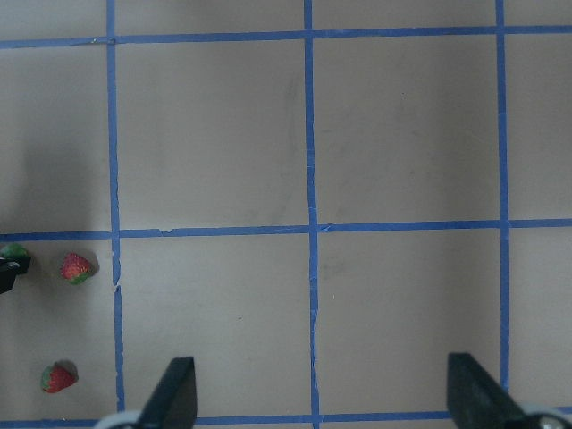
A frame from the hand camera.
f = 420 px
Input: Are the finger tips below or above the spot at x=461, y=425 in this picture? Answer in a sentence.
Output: In the picture, the finger tips are above the spot at x=461, y=425.
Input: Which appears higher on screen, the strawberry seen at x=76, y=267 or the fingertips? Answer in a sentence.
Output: In the image, the strawberry seen at x=76, y=267 appears higher than the fingertips.
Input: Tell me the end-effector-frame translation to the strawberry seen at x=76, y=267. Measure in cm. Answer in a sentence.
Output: You'd move 26.2 centimeters to the left, 3.7 centimeters down and 31.9 centimeters forward.
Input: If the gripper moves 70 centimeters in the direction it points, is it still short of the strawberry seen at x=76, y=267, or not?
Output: No
